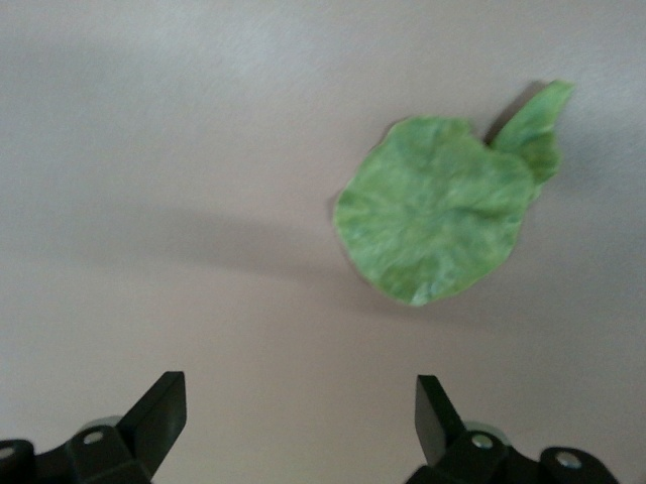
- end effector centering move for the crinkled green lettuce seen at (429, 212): right by 72 millimetres, then up by 76 millimetres
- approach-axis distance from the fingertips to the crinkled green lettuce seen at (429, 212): 78 millimetres
